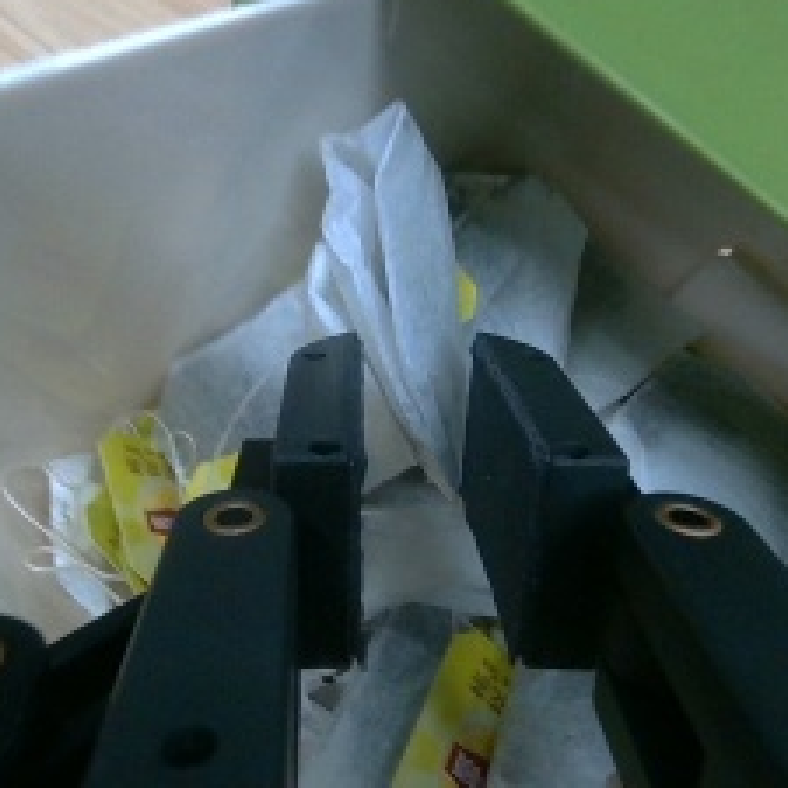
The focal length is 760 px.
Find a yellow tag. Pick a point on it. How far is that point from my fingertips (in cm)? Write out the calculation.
Where the fingertips would meet: at (398, 411), depth ≈ 11.2 cm
Yellow tag: at (450, 747), depth ≈ 11.1 cm
Ahead = object depth - fingertip depth = 11.1 - 11.2 = -0.1 cm
Right of the fingertips ≈ 0.7 cm
Down from the fingertips ≈ 4.9 cm
Straight-line distance = sqrt(ahead^2 + right^2 + down^2) = sqrt((-0.1)^2 + 0.7^2 + 4.9^2) = 5.0 cm
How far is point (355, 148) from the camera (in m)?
0.124
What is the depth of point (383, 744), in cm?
10.9
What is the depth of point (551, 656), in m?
0.079
